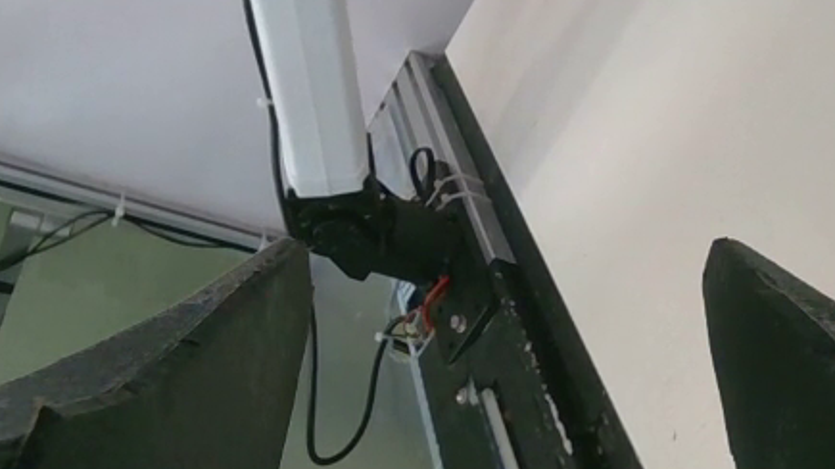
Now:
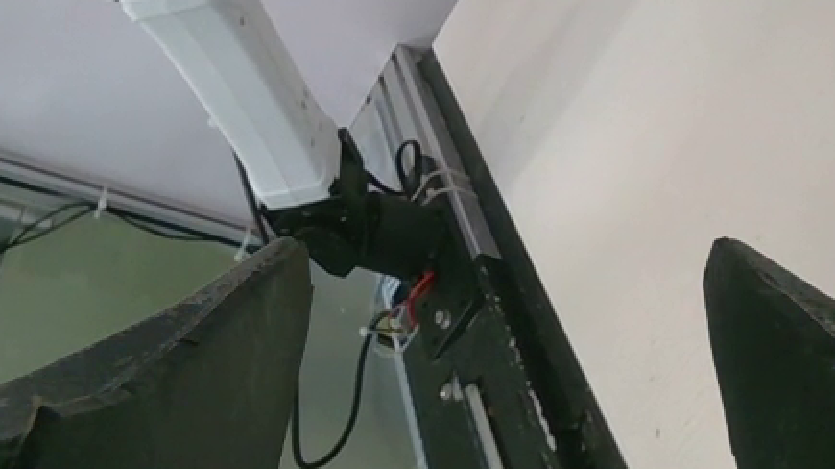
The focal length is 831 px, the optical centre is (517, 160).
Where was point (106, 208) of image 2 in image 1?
[123, 216]
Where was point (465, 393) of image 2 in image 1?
[481, 397]
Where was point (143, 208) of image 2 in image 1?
[159, 216]
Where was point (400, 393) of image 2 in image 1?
[416, 398]
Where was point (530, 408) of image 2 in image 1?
[546, 412]
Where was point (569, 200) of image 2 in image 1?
[583, 204]
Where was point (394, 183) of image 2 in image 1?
[407, 190]
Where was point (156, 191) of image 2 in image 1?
[172, 199]
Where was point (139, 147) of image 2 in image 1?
[155, 155]
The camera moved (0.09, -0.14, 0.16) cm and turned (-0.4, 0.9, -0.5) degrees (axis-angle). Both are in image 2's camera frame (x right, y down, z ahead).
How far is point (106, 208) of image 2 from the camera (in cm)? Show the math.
Match in image 1: (123, 216)
Lens distortion: small
Corrected for the turn = (123, 216) rotated by (0.4, -0.9, 0.5) degrees = (107, 207)
Parallax in x = 107 - 106 = 1 px, too small to triangulate
Depth by eye ≈ 93.1 cm
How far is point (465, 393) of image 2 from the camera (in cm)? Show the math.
Match in image 1: (481, 397)
Lens distortion: small
Corrected for the turn = (481, 397) rotated by (0.4, -0.9, 0.5) degrees = (466, 391)
Parallax in y = 391 - 393 = -2 px, too small to triangulate
Depth by eye ≈ 57.8 cm
